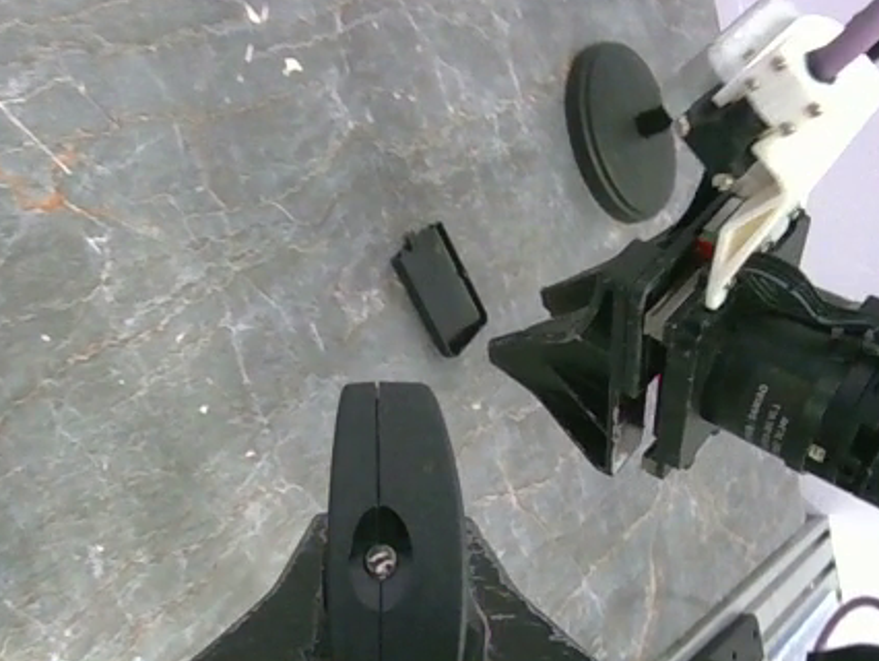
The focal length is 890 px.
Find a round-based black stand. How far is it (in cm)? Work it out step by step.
Location: (620, 124)
Edges: (594, 46), (647, 218)
Apparent size = √((647 - 594)² + (218 - 46)²) = 180 px
Real size ≈ 11.1 cm
Depth = focal length × real size / apparent size = 890 × 11.1 / 180 = 54.9 cm
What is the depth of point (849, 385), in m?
0.270
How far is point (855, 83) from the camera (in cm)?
24.0
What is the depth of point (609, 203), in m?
0.555
